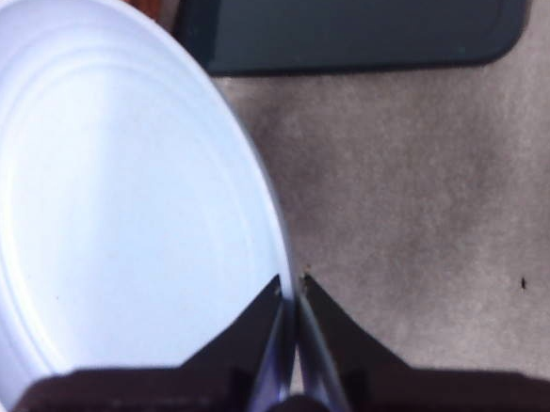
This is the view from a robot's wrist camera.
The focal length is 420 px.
Hey, which is nearer the camera, point [477, 207] or point [193, 300]?
Answer:
It looks like point [193, 300] is nearer.
Camera distance of point [191, 63]?
Answer:
Around 0.119 meters.
Depth-wise, point [125, 26] or point [520, 250]: which comes first?
Answer:
Point [125, 26], it seems.
Given point [407, 314] and point [260, 14], return the one closer to the camera.
Answer:
Going with point [407, 314].
